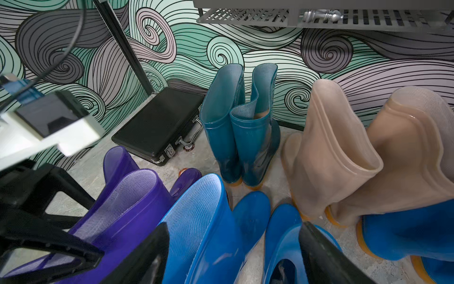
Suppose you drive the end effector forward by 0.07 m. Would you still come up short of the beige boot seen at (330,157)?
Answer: yep
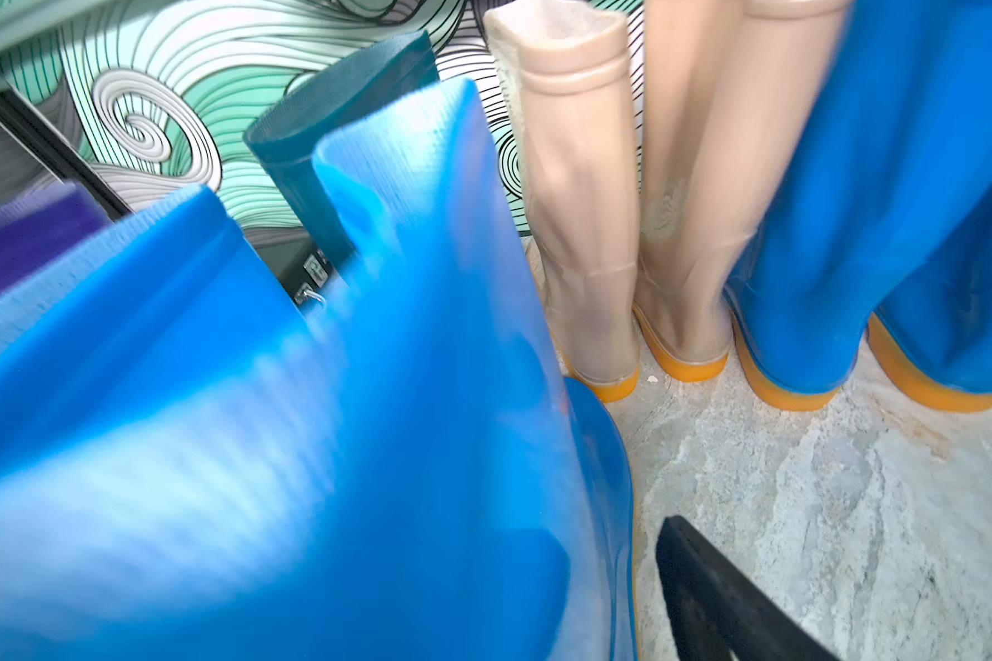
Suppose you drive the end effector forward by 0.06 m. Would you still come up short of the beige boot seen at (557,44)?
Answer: yep
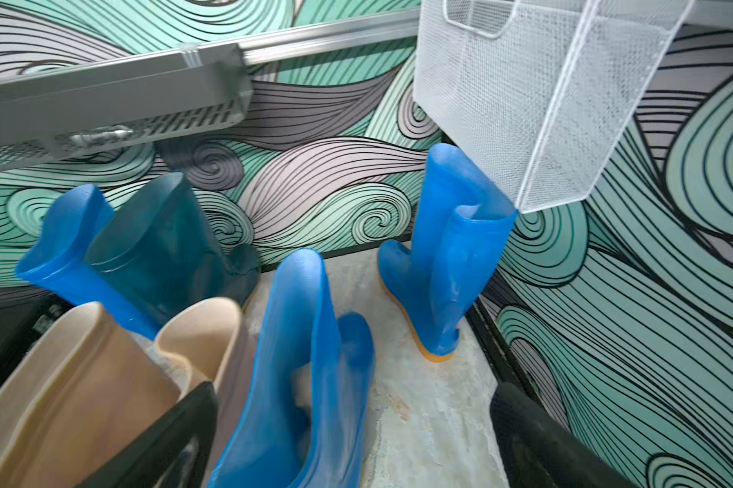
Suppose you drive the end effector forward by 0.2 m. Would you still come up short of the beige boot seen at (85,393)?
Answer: nope
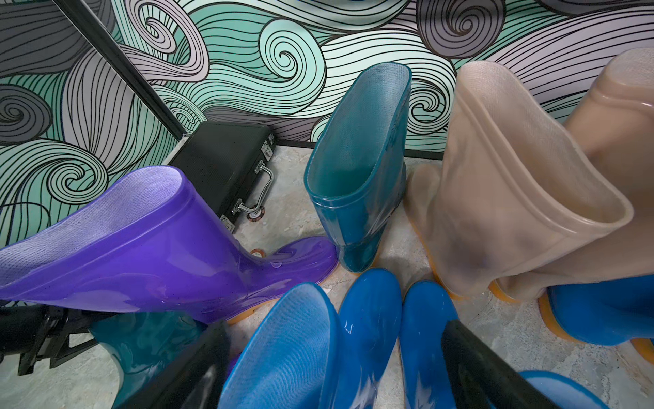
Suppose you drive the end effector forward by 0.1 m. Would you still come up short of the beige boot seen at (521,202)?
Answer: nope
